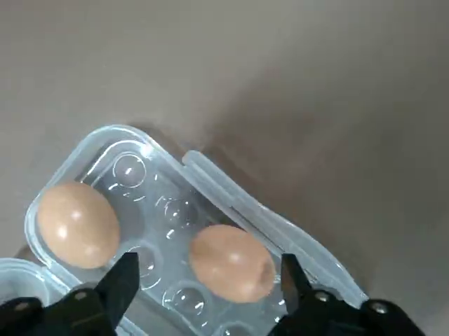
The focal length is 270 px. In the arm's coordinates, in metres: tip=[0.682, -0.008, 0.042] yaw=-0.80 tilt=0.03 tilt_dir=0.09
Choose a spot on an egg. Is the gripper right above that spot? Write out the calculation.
Egg: pixel (77, 220)
Where the gripper would land: (212, 253)
Error right in the picture ≈ -0.079 m
Error up in the picture ≈ 0.022 m
Picture right, in the arm's axes = (cos(yaw), sin(yaw)) = (cos(-0.80), sin(-0.80)) = (0.697, -0.717)
Picture up, in the arm's axes = (-sin(yaw), cos(yaw)) = (0.717, 0.697)
Move = error right × picture right + error up × picture up = -0.079 × (0.697, -0.717) + 0.022 × (0.717, 0.697) = (-0.039, 0.072) m
Goal = tip + move = (0.682, -0.008) + (-0.039, 0.072) = (0.643, 0.064) m
Distance to move = √((-0.039)² + 0.072²) = 0.082 m
Lined up (within 0.02 m)? 0.082 ≥ 0.02, so no
